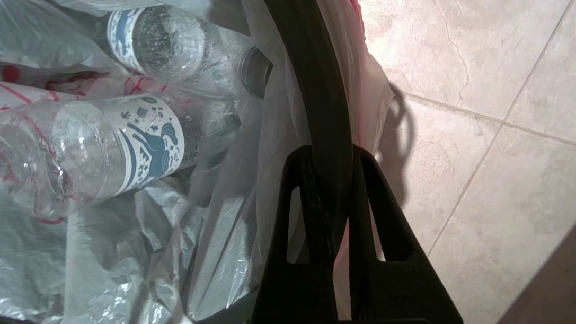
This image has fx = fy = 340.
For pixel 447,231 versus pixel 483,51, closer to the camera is pixel 483,51.
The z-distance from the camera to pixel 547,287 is 20 inches.
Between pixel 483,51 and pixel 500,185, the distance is 7 inches.
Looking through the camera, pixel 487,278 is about 20 inches away.
